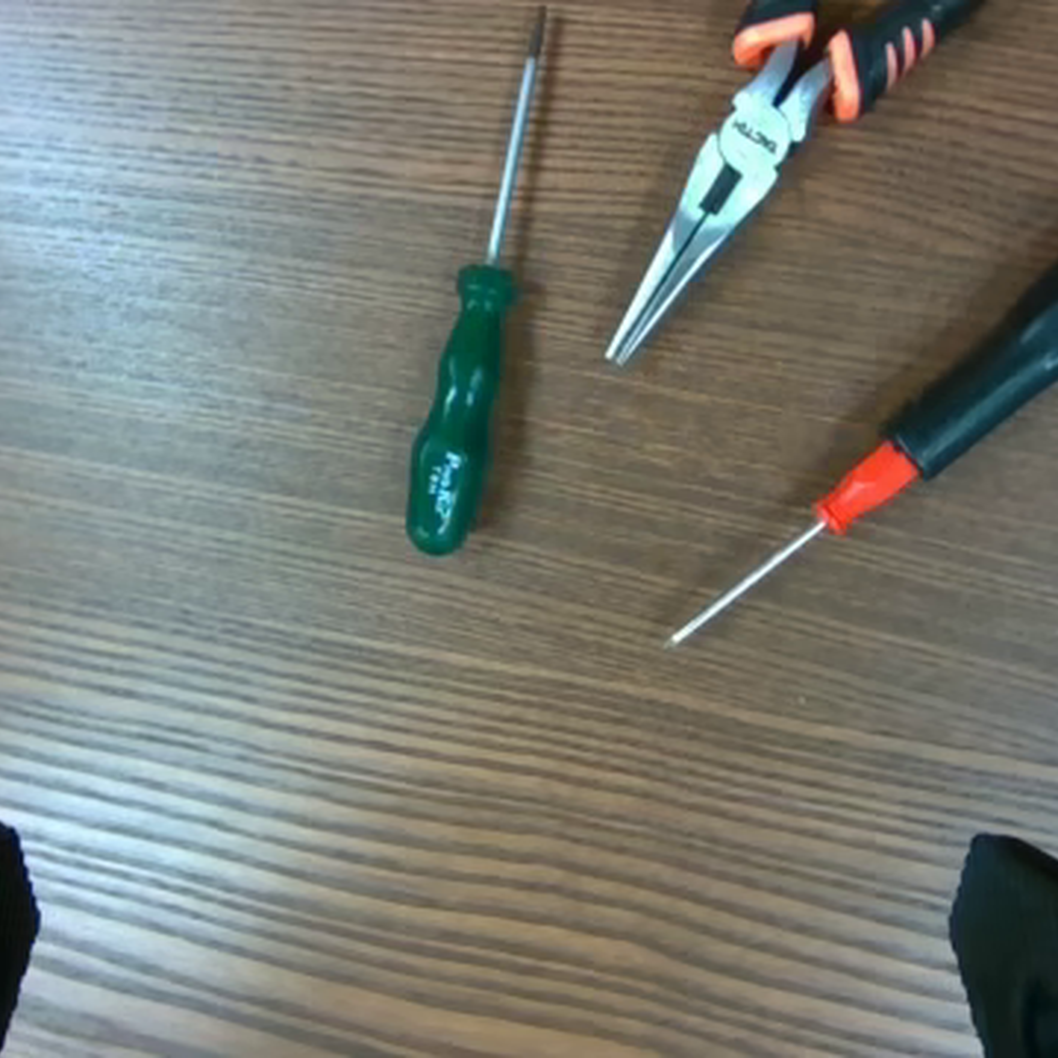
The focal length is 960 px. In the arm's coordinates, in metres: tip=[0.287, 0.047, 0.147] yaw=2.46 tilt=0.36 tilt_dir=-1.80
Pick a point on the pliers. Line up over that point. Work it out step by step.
Pliers: pixel (868, 57)
Spot straight below the gripper: (594, 595)
Offset right in the image ≈ 0.060 m
Offset up in the image ≈ 0.127 m
Image right, in the arm's axes = (cos(yaw), sin(yaw)) = (cos(2.46), sin(2.46)) = (-0.777, 0.630)
Image up, in the arm's axes = (-sin(yaw), cos(yaw)) = (-0.630, -0.777)
Move = offset right × image right + offset up × image up = 0.060 × (-0.777, 0.630) + 0.127 × (-0.630, -0.777) = (-0.127, -0.061) m
New position = tip + move = (0.287, 0.047) + (-0.127, -0.061) = (0.160, -0.014) m
Length of the move = √((-0.127)² + (-0.061)²) = 0.141 m
Already lined up (within 0.02 m)? 0.141 ≥ 0.02, so no
